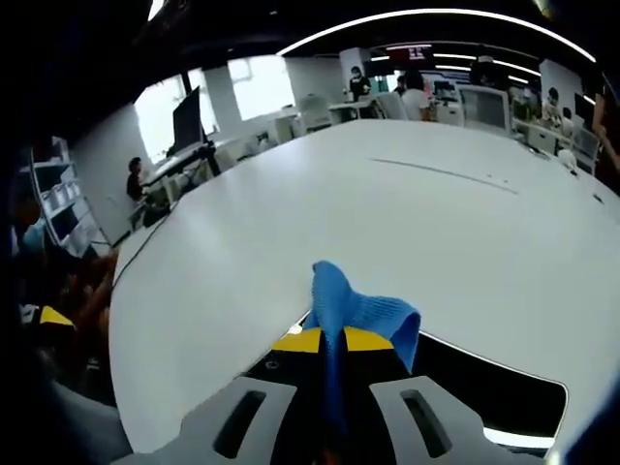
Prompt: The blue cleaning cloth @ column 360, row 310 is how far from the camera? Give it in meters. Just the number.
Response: 0.115

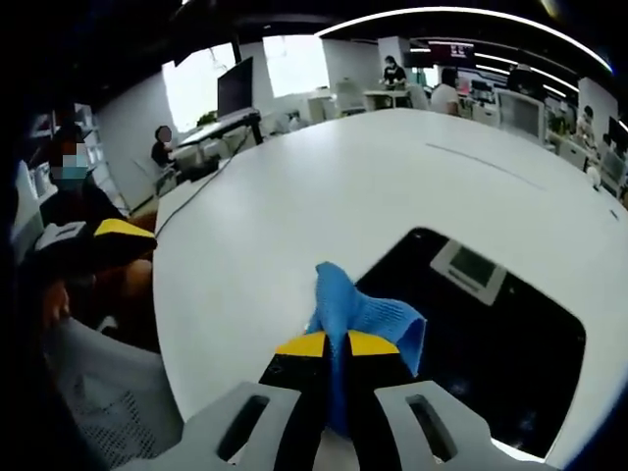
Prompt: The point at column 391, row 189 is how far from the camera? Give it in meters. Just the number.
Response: 0.264

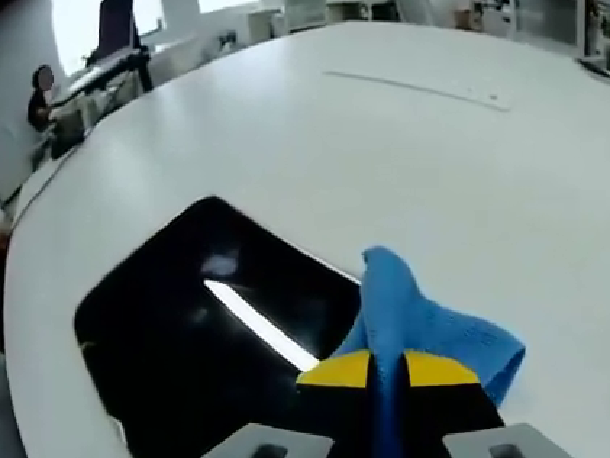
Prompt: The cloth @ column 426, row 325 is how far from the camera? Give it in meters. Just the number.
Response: 0.112

